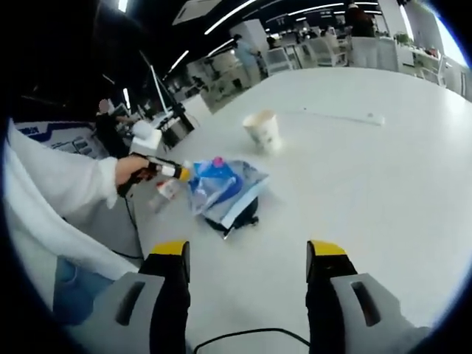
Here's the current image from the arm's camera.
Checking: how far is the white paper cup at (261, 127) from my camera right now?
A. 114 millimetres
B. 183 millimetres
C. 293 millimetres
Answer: C.
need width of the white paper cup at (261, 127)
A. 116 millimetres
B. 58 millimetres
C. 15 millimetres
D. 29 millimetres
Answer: B.
